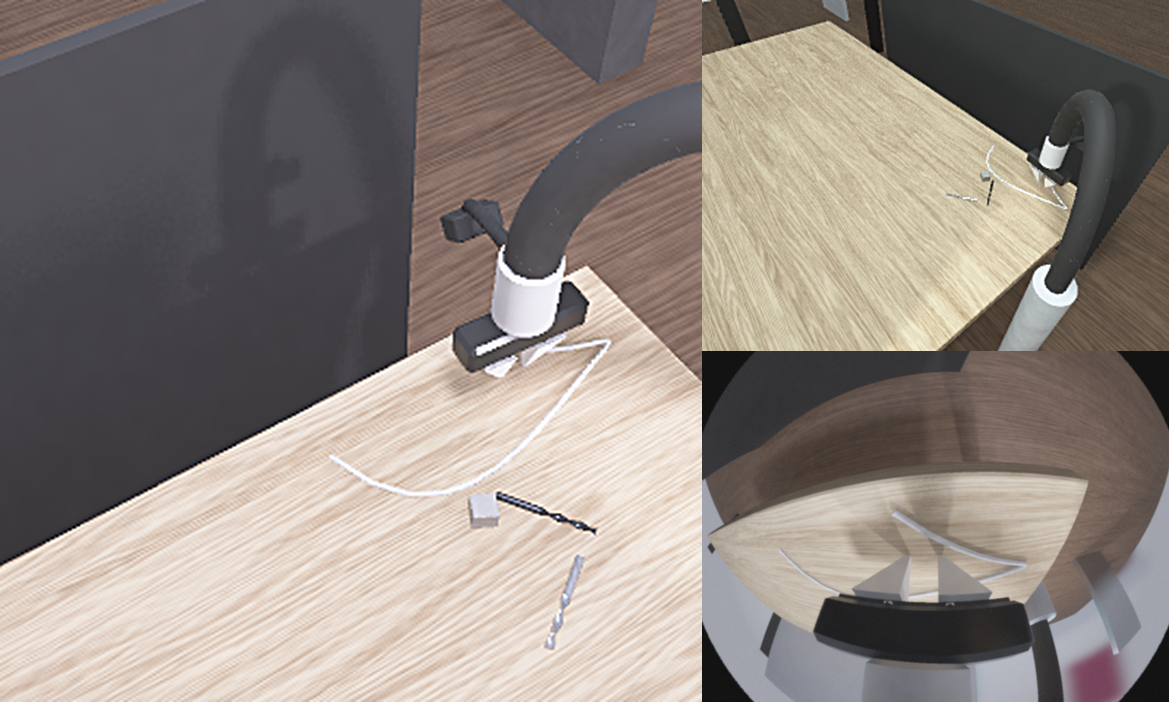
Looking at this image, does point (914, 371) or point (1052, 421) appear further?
point (1052, 421)

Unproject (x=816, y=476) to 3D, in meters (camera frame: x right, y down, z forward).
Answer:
(-0.779, -0.326, 0.785)

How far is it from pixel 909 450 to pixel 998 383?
0.589m

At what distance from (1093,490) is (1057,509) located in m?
1.411

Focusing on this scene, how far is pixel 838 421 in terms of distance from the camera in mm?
600

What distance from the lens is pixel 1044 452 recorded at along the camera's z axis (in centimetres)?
69.4

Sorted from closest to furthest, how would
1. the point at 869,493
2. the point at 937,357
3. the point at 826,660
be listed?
1. the point at 869,493
2. the point at 937,357
3. the point at 826,660

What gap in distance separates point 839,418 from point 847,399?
0.115 m

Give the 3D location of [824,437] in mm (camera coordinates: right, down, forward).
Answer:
(-639, -516, 641)

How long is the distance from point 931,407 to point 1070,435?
853 millimetres

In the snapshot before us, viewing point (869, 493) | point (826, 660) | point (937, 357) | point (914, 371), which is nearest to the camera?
point (869, 493)

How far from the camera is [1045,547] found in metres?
0.120

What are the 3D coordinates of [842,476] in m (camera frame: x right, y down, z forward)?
(-0.557, -0.304, 0.799)

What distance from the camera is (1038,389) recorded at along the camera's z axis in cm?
47.3

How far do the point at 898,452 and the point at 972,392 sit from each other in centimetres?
48.8

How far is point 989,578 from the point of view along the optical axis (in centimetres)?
13.9

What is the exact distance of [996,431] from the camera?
65.5 centimetres

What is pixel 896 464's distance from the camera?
778 millimetres

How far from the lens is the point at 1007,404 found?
560 mm

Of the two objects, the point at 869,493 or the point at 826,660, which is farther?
the point at 826,660

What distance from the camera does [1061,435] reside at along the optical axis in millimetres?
608

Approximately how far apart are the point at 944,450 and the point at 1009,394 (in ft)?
1.524
